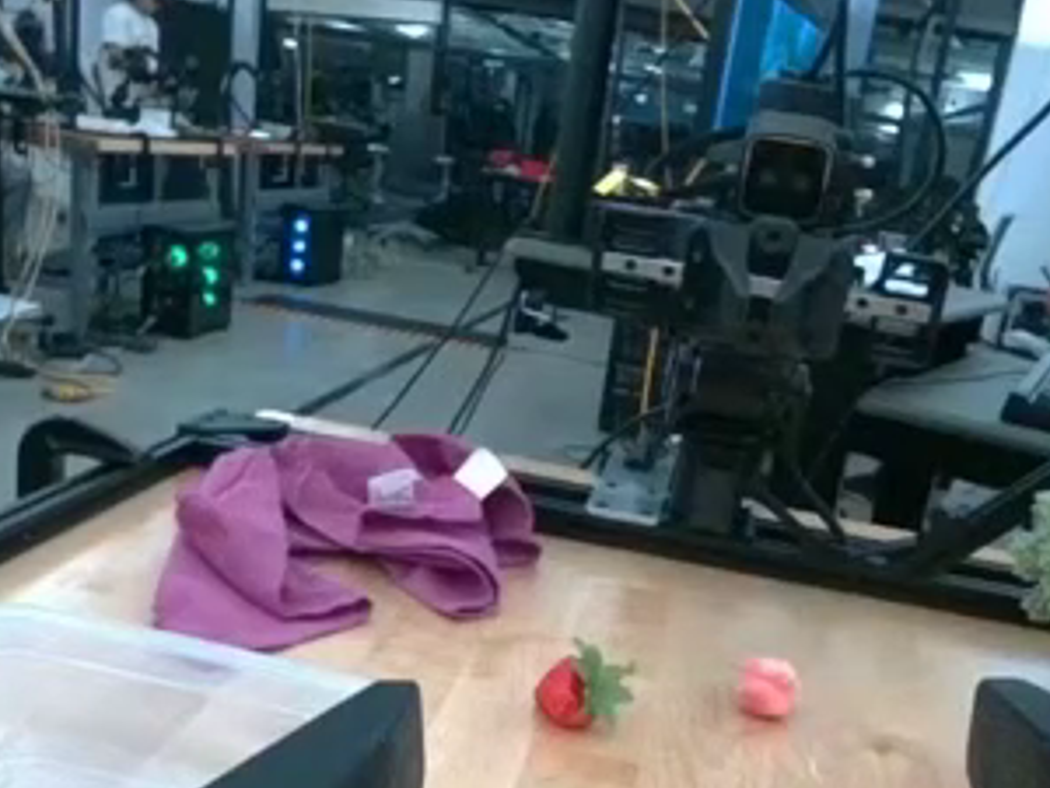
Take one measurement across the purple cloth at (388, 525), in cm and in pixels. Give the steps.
True size ≈ 21.2 cm
Edges: (171, 560), (527, 503)
Size in pixels = sqrt((527 - 171)^2 + (560 - 503)^2) = 361 px
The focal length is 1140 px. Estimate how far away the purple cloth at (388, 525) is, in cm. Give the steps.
Depth = focal length * true size / size in pixels = 1140 * 21.2 / 361 = 66.9 cm
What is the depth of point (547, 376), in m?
3.844
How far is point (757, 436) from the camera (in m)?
0.754
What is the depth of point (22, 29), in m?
3.826
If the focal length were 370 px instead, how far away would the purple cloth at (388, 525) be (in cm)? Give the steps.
Depth = focal length * true size / size in pixels = 370 * 21.2 / 361 = 21.7 cm
